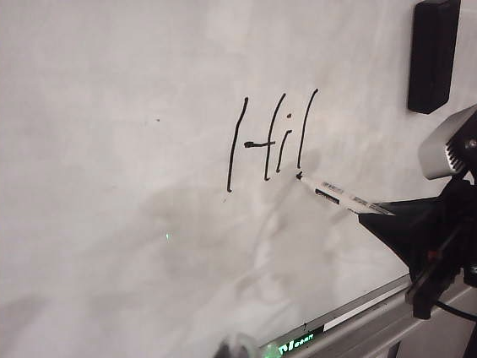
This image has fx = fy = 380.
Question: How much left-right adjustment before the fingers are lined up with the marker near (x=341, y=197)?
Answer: 7.7 cm right

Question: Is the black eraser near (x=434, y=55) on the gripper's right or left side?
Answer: right

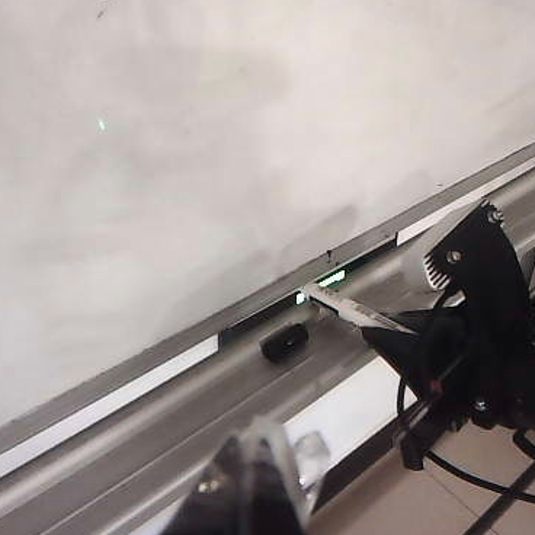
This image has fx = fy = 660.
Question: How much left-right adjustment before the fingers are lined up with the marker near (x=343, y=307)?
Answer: 3.3 cm right

